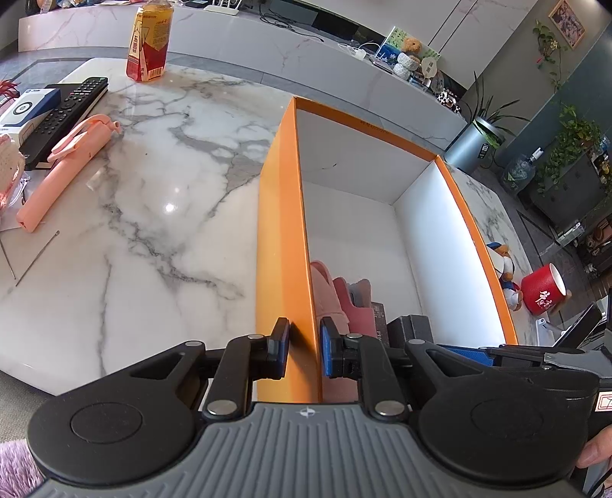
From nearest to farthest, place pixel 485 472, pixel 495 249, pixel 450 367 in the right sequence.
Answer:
pixel 485 472
pixel 450 367
pixel 495 249

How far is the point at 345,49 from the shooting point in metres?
1.42

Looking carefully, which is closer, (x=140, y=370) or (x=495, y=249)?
(x=140, y=370)

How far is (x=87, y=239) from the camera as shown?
8.74 inches

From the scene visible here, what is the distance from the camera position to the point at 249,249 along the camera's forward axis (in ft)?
0.97

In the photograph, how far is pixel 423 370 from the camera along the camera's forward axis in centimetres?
7.5

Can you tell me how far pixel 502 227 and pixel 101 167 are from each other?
0.86 metres

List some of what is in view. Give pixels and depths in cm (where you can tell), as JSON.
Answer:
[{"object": "pink stick-shaped gadget", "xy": [65, 169]}, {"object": "red mug", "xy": [543, 295], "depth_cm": 44.5}, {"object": "small blue-and-white box", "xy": [27, 111]}, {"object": "orange box", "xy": [281, 238], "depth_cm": 20.2}, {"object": "black remote", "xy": [65, 115]}, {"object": "upright drink carton", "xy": [149, 42], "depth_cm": 32.0}]

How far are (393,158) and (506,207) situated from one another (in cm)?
227.6

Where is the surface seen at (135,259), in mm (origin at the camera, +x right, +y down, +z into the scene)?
(-164, 3, 237)

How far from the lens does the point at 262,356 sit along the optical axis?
0.10 meters

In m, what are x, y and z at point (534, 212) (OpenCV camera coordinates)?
(2.478, -0.480, 2.366)

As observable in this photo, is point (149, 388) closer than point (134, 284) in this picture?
Yes

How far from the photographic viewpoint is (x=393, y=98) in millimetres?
1606

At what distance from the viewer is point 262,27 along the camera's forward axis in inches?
47.70

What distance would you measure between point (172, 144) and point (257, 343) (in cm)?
33.2

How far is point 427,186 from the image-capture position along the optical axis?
1.209 feet

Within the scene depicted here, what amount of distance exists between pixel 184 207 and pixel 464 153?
6.441ft
